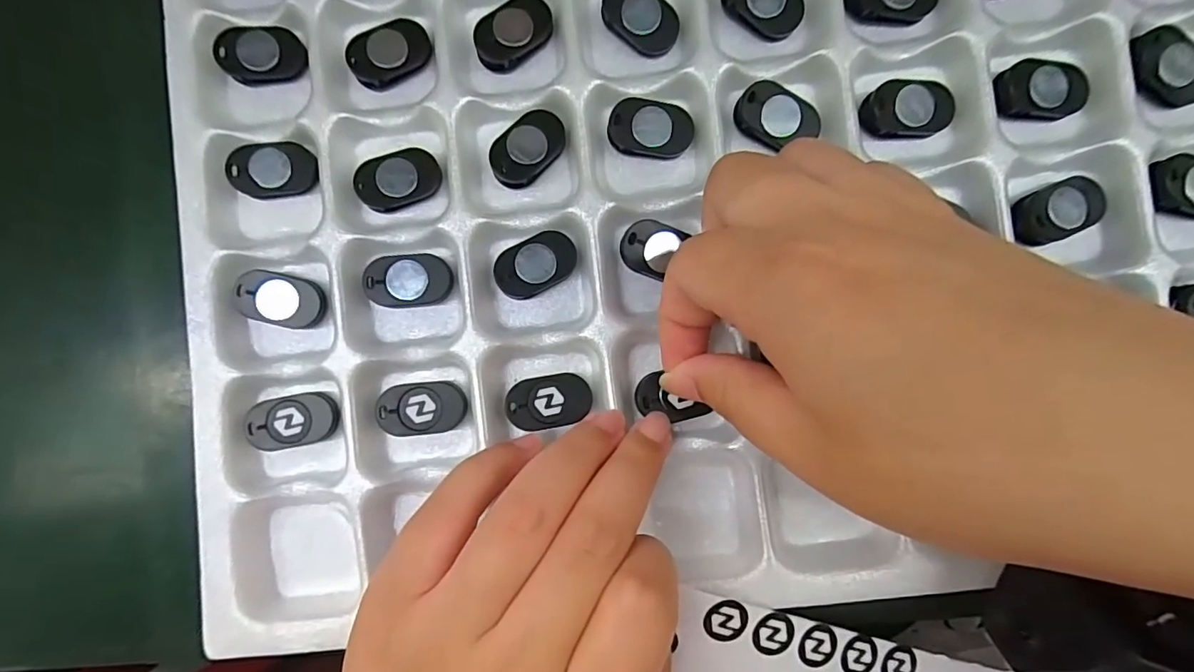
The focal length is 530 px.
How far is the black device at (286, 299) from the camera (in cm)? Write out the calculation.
Edge pixels: (235, 288), (326, 310)
Actual size ≈ 3.3 cm
Apparent size = √((326 - 235)² + (310 - 288)²) = 94 px
Distance = focal length · actual size / apparent size = 530 · 3.3 / 94 = 18.6 cm
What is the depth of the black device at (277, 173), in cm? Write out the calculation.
Edge pixels: (225, 174), (318, 166)
Actual size ≈ 3.2 cm
Apparent size = √((318 - 225)² + (174 - 166)²) = 93 px
Distance = focal length · actual size / apparent size = 530 · 3.2 / 93 = 18.2 cm
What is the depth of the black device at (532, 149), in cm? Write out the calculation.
Edge pixels: (496, 179), (558, 117)
Actual size ≈ 3.0 cm
Apparent size = √((558 - 496)² + (179 - 117)²) = 88 px
Distance = focal length · actual size / apparent size = 530 · 3.0 / 88 = 18.1 cm
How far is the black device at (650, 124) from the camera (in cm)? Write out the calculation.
Edge pixels: (607, 128), (694, 128)
Actual size ≈ 3.0 cm
Apparent size = 694 - 607 = 87 px
Distance = focal length · actual size / apparent size = 530 · 3.0 / 87 = 18.3 cm
